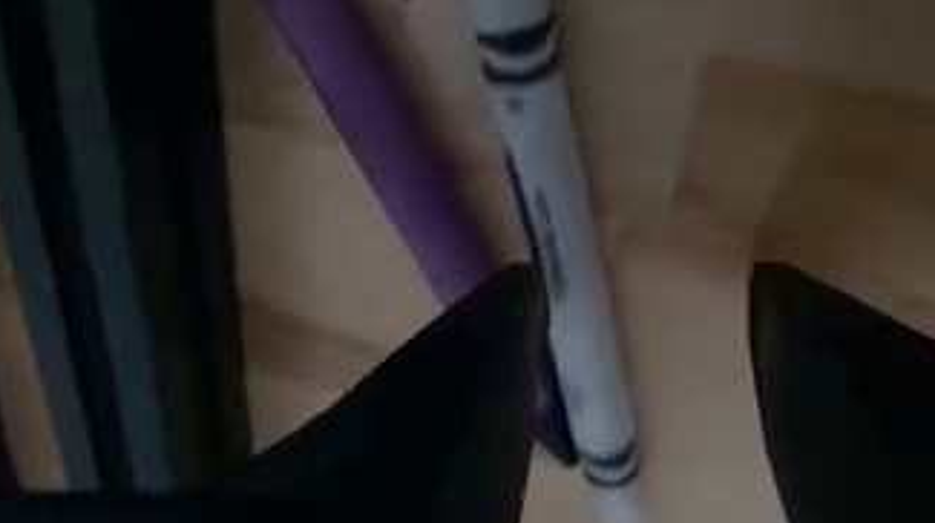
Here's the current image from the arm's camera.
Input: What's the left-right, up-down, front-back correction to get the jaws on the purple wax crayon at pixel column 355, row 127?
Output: 3.6 cm to the left, 2.1 cm up and 0.6 cm forward in the hand's frame.
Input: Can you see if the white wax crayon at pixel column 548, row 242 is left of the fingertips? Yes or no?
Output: yes
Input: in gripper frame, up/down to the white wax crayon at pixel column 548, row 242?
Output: Around 0.9 cm up, I think.
